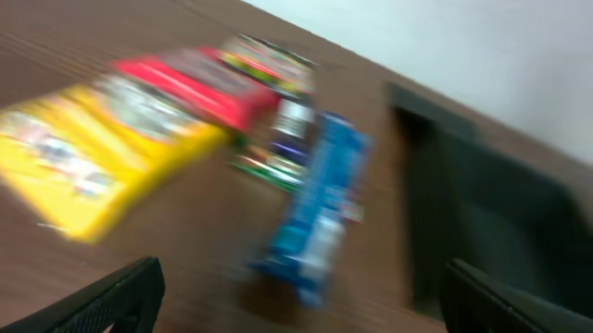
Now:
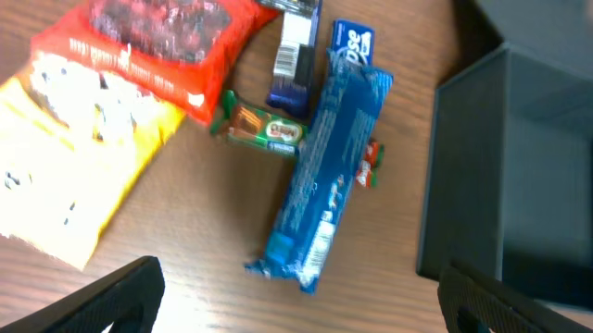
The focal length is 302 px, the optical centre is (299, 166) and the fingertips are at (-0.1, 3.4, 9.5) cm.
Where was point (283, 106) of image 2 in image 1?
[284, 153]
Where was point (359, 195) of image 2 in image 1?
[352, 231]
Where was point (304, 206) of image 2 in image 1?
[312, 203]
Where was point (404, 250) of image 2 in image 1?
[394, 287]
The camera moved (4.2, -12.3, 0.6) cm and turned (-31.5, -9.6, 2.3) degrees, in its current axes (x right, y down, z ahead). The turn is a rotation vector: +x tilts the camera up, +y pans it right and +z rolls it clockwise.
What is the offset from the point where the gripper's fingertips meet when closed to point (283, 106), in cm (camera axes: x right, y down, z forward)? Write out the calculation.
Same point in image 1: (284, 153)
Lens distortion: small
Corrected for the turn = (284, 153) rotated by (31.5, 9.6, -2.3) degrees = (334, -39)
Disparity in y = -39 − 106 = -145 px
Pixels from centre = -39 − 166 = -205 px
Depth = (focal length × move down − pixels from centre × move ahead) ÷ disparity = (302 × (-12.3) − (-205) × 0.6) ÷ (-145) = (-3714.6 − (-123)) ÷ (-145) = -3591.6 ÷ (-145) = 24.8 cm
Right of the camera = (x − centre x) × depth ÷ focal length = (283 − 299) × 24.8 ÷ 302 = -1.3 cm
Down from the camera = (y − centre y) × depth ÷ focal length = (106 − 166) × 24.8 ÷ 302 = -4.9 cm
From the fingertips = (right, down, depth) − fingertips = (-1.3, -4.9, 24.8) − (-0.1, 3.4, 9.5) = (-1.2, -8.3, 15.3) cm
Would closing now pinch that exact spot? no
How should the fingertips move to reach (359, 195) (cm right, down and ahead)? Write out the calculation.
Same point in image 1: (352, 231)
Lens distortion: small
Corrected for the turn = (352, 231) rotated by (31.5, 9.6, -2.3) degrees = (410, 55)
Disparity in y = 55 − 195 = -140 px
Pixels from centre = 55 − 166 = -111 px
Depth = (focal length × move down − pixels from centre × move ahead) ÷ disparity = (302 × (-12.3) − (-111) × 0.6) ÷ (-140) = (-3714.6 − (-66.6)) ÷ (-140) = -3648 ÷ (-140) = 26.1 cm
Right of the camera = (x − centre x) × depth ÷ focal length = (359 − 299) × 26.1 ÷ 302 = 5.2 cm
Down from the camera = (y − centre y) × depth ÷ focal length = (195 − 166) × 26.1 ÷ 302 = 2.5 cm
From the fingertips = (right, down, depth) − fingertips = (5.2, 2.5, 26.1) − (-0.1, 3.4, 9.5) = (5.3, -0.9, 16.6) cm
Would closing now pinch that exact spot? no
